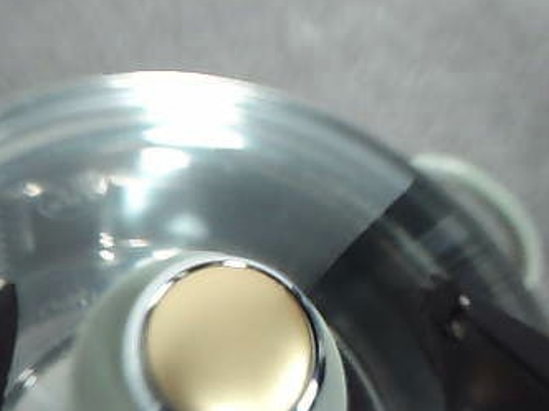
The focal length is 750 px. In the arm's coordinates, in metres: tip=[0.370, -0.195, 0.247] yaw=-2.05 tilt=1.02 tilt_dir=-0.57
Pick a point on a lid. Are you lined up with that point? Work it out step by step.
Lid: at (169, 213)
Going straight down, the gripper lands at: (193, 384)
Gap right in the picture: about -0.001 m
Gap up in the picture: about 0.096 m
Picture right, in the arm's axes = (cos(yaw), sin(yaw)) = (cos(-2.05), sin(-2.05)) = (-0.461, -0.887)
Picture up, in the arm's axes = (-sin(yaw), cos(yaw)) = (0.887, -0.461)
Move = gap right * picture right + gap up * picture up = -0.001 * (-0.461, -0.887) + 0.096 * (0.887, -0.461) = (0.086, -0.043) m
Goal = tip + move = (0.370, -0.195) + (0.086, -0.043) = (0.456, -0.238) m
Distance to move = sqrt(0.086^2 + (-0.043)^2) = 0.096 m
Lined up (within 0.02 m)? 0.096 >= 0.02, so no
